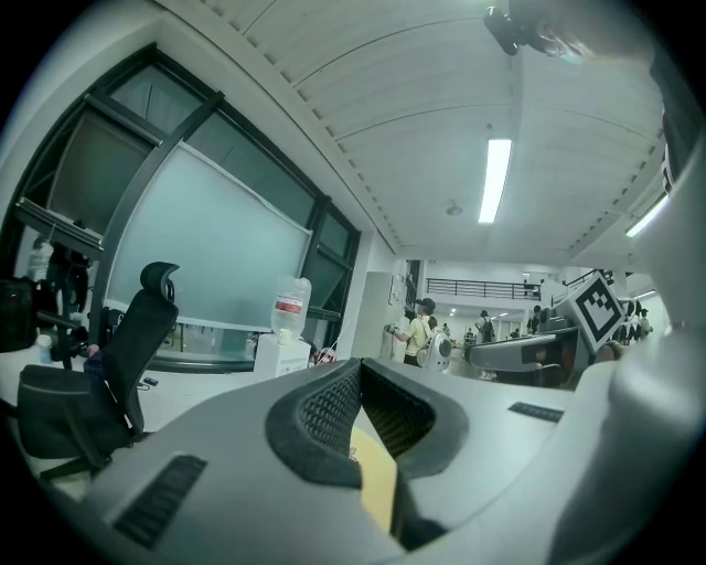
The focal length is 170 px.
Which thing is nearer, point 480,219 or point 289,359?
point 289,359

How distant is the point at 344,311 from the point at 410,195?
191.5cm

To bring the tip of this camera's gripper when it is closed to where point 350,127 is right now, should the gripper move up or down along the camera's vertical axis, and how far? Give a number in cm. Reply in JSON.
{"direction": "up", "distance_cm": 158.4}

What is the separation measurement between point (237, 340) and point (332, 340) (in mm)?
1344

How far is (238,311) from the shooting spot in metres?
1.28

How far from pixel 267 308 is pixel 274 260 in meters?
0.48

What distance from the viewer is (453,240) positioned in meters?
2.83

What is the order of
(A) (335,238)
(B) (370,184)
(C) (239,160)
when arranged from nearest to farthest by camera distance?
(C) (239,160), (B) (370,184), (A) (335,238)

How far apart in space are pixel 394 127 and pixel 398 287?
2.02 m

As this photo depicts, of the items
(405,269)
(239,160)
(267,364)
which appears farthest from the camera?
(405,269)

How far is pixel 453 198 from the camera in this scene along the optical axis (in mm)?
1911

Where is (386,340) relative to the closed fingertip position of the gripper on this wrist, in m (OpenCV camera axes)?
(0.418, 0.772, 2.131)

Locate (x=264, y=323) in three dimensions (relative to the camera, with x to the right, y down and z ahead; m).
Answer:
(-0.911, 0.422, 1.512)

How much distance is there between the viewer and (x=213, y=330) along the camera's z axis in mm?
1145

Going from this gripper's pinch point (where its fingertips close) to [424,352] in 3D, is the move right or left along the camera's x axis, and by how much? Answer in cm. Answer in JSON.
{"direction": "right", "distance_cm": 68.1}

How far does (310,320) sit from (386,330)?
3.627ft

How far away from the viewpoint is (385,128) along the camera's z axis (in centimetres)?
126.4

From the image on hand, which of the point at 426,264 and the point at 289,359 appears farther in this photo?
the point at 426,264

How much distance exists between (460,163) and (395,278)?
1.66 metres

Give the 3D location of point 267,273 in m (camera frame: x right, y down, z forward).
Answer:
(-0.862, -0.081, 1.515)

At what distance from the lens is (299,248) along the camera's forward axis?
1834mm

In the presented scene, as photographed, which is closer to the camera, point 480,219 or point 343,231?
point 480,219

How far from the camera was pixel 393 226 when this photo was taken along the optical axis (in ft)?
9.64

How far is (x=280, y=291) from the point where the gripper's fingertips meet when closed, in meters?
1.17

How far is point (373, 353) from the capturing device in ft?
6.88

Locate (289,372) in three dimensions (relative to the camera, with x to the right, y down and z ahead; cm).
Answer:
(-46.5, 63.8, 104.1)

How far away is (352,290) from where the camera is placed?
2520mm
